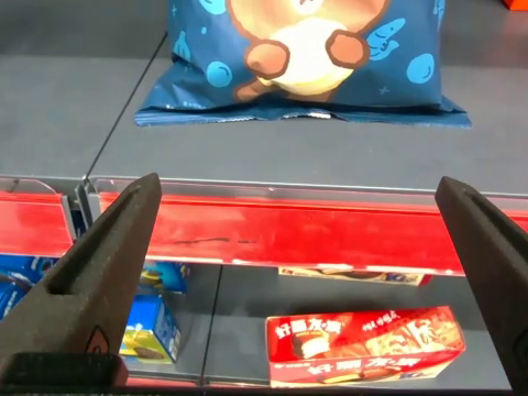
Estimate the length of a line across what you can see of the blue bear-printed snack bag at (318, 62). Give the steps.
Physical span ≈ 15.5 cm
Edge pixels: (173, 62), (438, 62)
Span in the image = 438 − 173 = 265 px
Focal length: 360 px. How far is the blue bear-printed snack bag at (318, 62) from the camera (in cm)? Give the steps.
Distance = focal length × physical span / span in the image = 360 × 15.5 / 265 = 21.1 cm
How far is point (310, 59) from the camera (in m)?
0.201
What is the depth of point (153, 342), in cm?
44.1
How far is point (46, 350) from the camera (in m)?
0.062
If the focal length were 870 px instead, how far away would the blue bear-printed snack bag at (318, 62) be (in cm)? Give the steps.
Distance = focal length × physical span / span in the image = 870 × 15.5 / 265 = 50.9 cm
